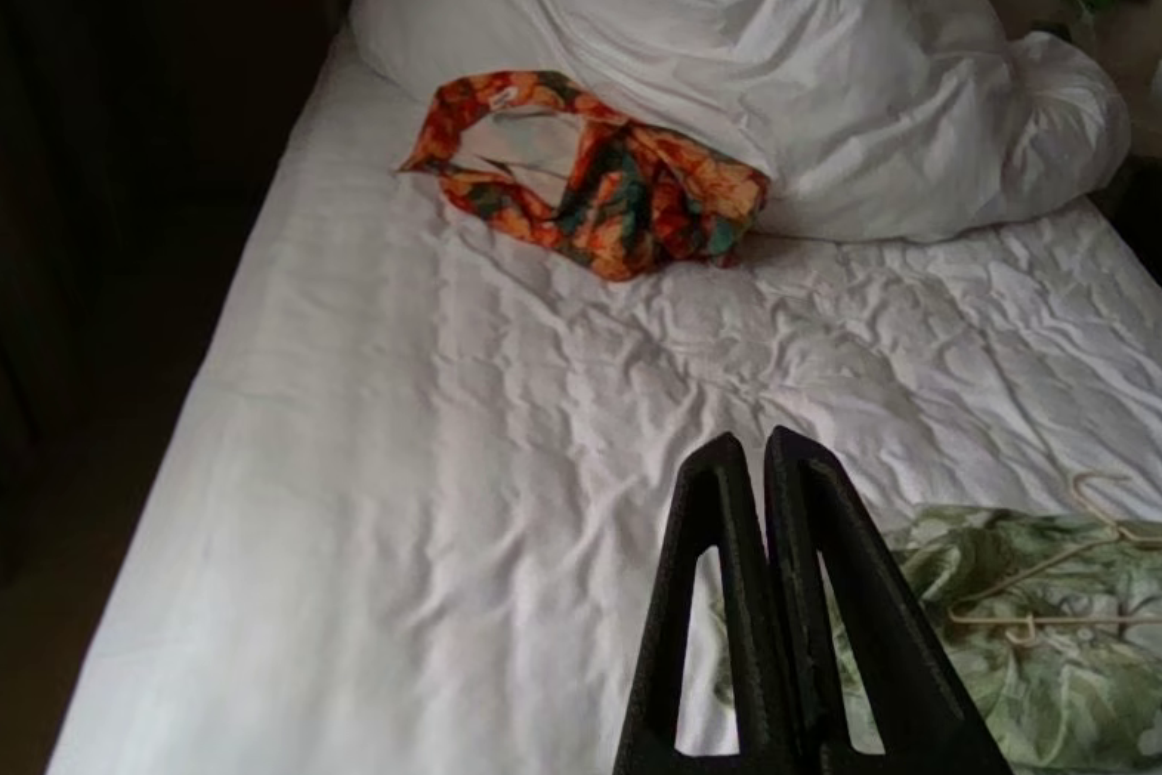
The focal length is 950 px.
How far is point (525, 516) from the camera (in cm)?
83.0
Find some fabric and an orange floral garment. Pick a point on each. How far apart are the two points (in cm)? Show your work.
Fabric: at (351, 692), depth ≈ 67.6 cm
Orange floral garment: at (660, 204), depth ≈ 112.1 cm
Difference in the image plane ≈ 53.7 cm
Depth difference = 112.1 − 67.6 = 44.5 cm
Total distance = √(difference in the image plane² + depth difference²) = √(53.7² + 44.5²) = 69.7 cm
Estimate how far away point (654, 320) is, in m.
1.089
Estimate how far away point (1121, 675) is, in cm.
71.9
